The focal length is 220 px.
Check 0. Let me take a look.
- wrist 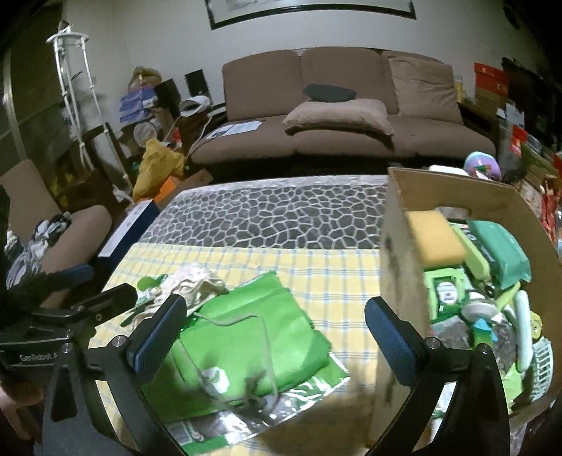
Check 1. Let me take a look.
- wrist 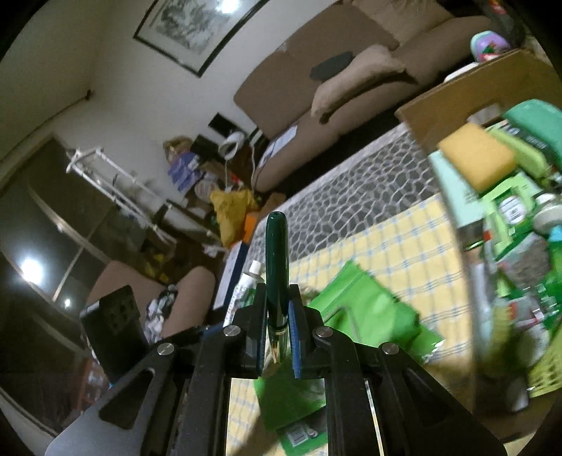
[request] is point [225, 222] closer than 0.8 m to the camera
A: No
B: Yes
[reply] A
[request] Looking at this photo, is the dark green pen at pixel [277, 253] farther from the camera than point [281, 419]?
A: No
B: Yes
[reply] A
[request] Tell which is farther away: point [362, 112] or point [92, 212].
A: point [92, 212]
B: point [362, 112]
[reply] A
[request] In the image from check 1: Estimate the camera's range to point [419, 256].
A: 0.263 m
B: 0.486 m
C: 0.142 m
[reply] A
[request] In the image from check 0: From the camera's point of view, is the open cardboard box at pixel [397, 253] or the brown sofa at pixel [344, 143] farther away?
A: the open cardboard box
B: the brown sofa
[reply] B
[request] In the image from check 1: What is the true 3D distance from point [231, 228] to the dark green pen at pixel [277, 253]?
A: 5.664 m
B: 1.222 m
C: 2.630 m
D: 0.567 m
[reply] B
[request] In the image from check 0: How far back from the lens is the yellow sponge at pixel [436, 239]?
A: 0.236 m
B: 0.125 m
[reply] A
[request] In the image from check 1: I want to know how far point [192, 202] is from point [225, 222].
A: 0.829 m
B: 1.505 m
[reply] A
